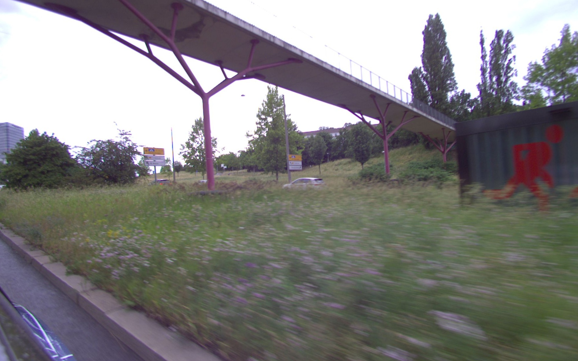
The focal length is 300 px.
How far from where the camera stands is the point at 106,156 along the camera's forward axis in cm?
2481

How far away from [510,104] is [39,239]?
5986 cm

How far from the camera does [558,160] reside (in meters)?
7.25

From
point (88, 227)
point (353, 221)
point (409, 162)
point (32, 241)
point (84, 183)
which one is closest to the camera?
point (353, 221)

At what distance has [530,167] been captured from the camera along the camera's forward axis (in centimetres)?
757

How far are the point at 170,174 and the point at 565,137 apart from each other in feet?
219

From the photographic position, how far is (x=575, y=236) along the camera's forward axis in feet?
11.9

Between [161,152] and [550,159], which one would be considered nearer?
[550,159]

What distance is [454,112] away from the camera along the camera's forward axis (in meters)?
52.8

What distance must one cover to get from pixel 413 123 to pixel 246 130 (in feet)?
65.1

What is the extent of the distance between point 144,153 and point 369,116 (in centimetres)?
2213

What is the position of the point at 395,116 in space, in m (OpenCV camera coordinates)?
(10.69, -6.29, 30.75)

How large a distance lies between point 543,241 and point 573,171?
16.3 ft

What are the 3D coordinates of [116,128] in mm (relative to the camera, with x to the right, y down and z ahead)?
(-14743, -4307, 25724)

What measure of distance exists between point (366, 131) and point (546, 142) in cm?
4213

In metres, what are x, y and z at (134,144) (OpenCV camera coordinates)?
(-13.53, -3.06, 26.49)

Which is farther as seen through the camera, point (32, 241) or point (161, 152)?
point (161, 152)

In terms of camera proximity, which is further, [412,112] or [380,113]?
[412,112]

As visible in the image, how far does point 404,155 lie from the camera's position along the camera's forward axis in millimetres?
57258

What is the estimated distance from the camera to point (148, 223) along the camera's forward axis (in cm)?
779

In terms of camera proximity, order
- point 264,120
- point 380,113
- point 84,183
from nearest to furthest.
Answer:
1. point 84,183
2. point 380,113
3. point 264,120

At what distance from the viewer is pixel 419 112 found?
3053cm

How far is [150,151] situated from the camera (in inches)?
1161
